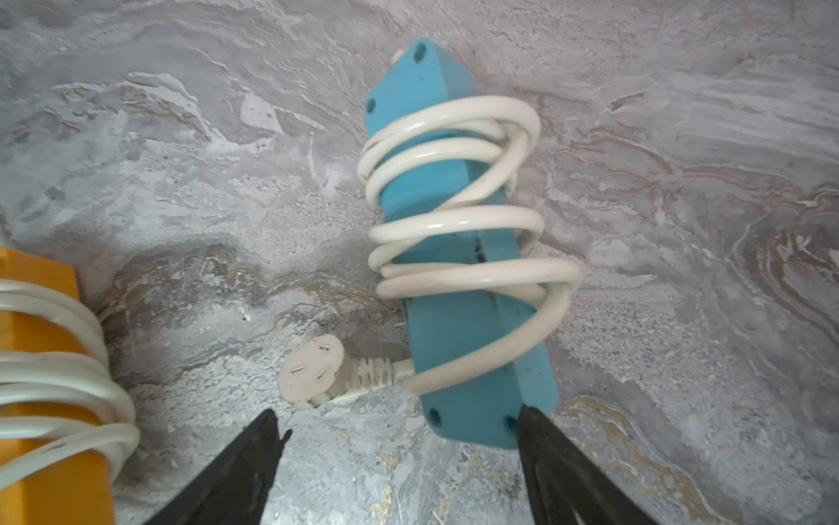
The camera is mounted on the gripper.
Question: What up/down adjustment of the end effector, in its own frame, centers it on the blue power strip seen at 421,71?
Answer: 0.099 m up

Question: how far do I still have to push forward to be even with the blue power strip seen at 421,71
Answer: around 0.083 m

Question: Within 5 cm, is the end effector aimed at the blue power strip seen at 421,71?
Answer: nope

